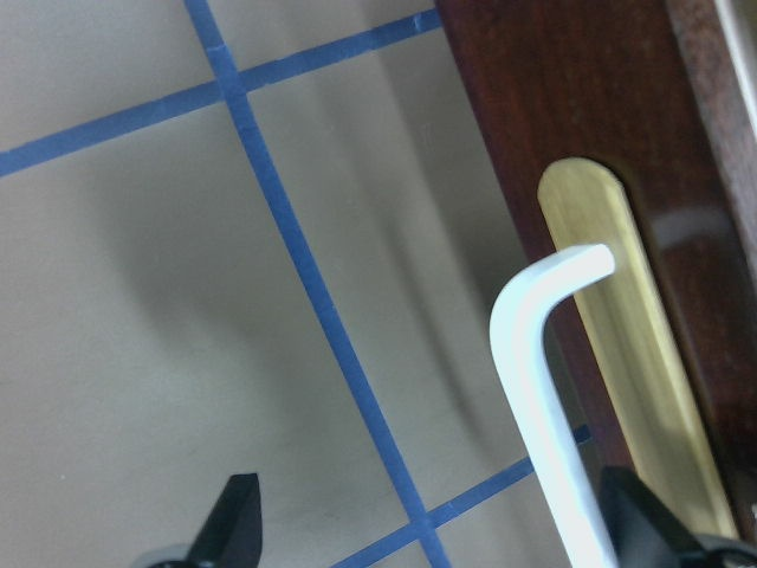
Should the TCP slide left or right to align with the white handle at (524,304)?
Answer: Going by the photo, right.
